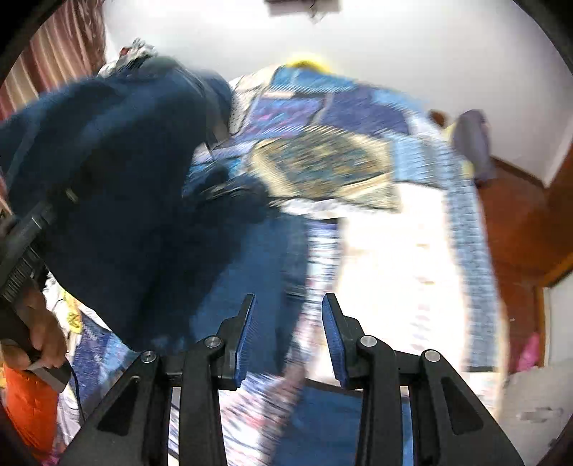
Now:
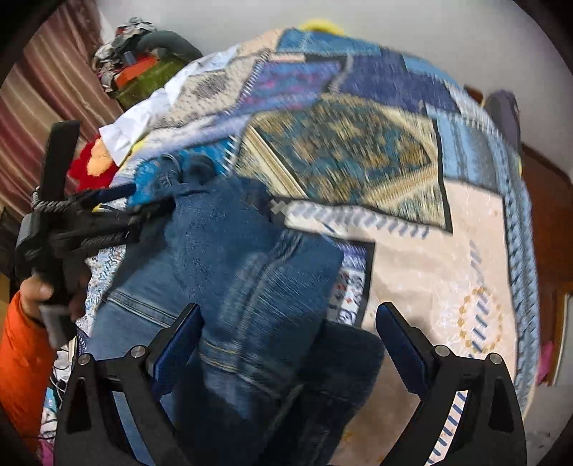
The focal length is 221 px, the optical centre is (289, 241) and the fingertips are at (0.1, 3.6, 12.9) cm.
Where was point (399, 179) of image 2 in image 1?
[361, 182]
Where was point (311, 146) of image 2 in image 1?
[298, 162]
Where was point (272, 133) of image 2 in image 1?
[270, 154]
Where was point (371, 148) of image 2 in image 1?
[343, 162]
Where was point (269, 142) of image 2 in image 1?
[268, 160]
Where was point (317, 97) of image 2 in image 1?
[302, 127]
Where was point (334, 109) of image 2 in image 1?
[315, 136]
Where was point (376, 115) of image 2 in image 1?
[347, 140]
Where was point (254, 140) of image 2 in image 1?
[257, 158]
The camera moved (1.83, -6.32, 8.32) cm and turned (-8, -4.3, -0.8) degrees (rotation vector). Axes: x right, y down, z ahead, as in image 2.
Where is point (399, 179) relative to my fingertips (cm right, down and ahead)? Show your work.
Same point in image 1: (361, 182)
Lens distortion: significant, but it mostly cancels in the depth
Corrected for the turn = (361, 182) rotated by (8, 4.3, 0.8) degrees = (385, 146)
Shift in y = 146 − 179 = -33 px
Pixels from centre = 146 − 241 = -95 px
Depth = (focal length × move down − pixels from centre × move ahead) ÷ shift = (221 × (-6.32) − (-95) × 8.32) ÷ (-33) = (-1396.72 − (-790.4)) ÷ (-33) = -606.32 ÷ (-33) = 18.4 cm
Right of the camera ≈ 10.4 cm
Down from the camera ≈ -5.9 cm
Offset = (right, down, depth) − fingertips = (10.4, -5.9, 18.4) − (0.1, 3.6, 12.9) = (10.3, -9.5, 5.5) cm
Between the fingers? no
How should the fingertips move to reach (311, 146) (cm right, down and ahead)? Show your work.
Same point in image 1: (298, 162)
Lens distortion: small
Corrected for the turn = (298, 162) rotated by (8, 4.3, 0.8) degrees = (317, 125)
Shift in y = 125 − 146 = -21 px
Pixels from centre = 125 − 241 = -116 px
Depth = (focal length × move down − pixels from centre × move ahead) ÷ shift = (221 × (-6.32) − (-116) × 8.32) ÷ (-21) = (-1396.72 − (-965.12)) ÷ (-21) = -431.6 ÷ (-21) = 20.6 cm
Right of the camera ≈ 2.2 cm
Down from the camera ≈ -9.7 cm
Offset = (right, down, depth) − fingertips = (2.2, -9.7, 20.6) − (0.1, 3.6, 12.9) = (2.1, -13.3, 7.7) cm
Between the fingers? no
